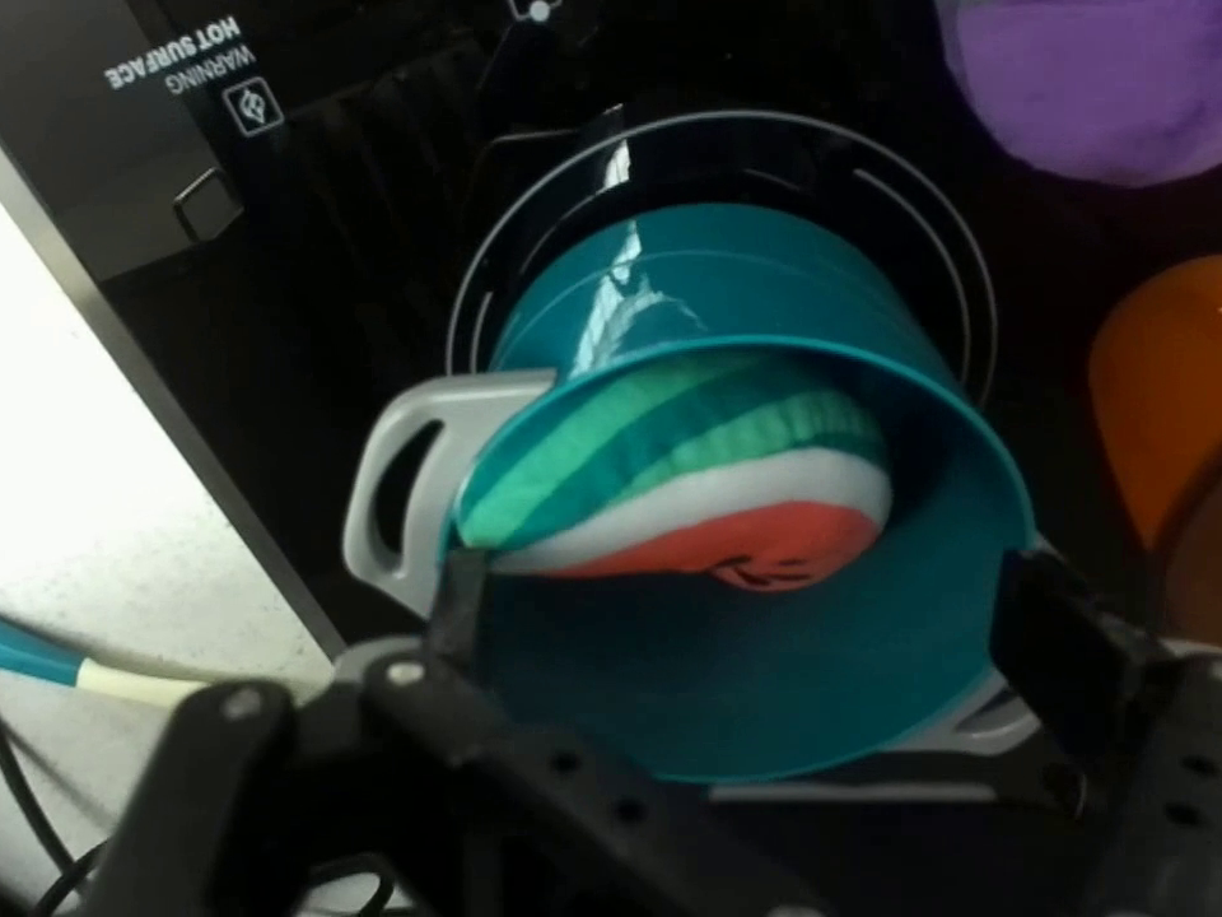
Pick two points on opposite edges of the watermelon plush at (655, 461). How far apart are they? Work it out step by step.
True size ≈ 7.7 cm
Edge pixels: (487, 451), (888, 477)
Size in the image = √((888 - 487)² + (477 - 451)²) = 402 px
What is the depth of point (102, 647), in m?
0.33
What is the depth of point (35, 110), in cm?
21.6
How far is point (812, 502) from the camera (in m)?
0.17
